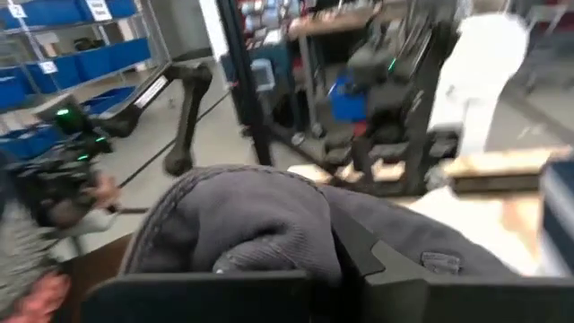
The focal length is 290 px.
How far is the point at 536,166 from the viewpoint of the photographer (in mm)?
693

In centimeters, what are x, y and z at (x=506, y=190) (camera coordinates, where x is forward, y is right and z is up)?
(65.9, 50.2, -6.4)

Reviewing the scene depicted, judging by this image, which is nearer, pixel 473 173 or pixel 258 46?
pixel 473 173

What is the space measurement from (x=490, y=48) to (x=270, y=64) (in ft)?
5.26

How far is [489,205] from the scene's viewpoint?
63.4 centimetres

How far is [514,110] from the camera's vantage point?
8.072 feet

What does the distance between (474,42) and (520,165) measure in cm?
97.6

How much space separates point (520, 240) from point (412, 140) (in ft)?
1.19

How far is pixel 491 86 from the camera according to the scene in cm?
150.0

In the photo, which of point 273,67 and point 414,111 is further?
point 273,67

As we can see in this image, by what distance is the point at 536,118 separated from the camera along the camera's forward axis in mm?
2286

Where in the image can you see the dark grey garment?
[268,223]

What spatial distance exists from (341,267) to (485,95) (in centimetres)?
191.8

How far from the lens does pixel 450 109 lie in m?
1.69

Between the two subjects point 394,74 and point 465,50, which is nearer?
point 394,74

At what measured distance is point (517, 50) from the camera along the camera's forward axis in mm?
1379

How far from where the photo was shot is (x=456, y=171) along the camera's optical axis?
736 mm

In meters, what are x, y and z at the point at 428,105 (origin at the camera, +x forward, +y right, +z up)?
(0.380, 0.186, 0.076)
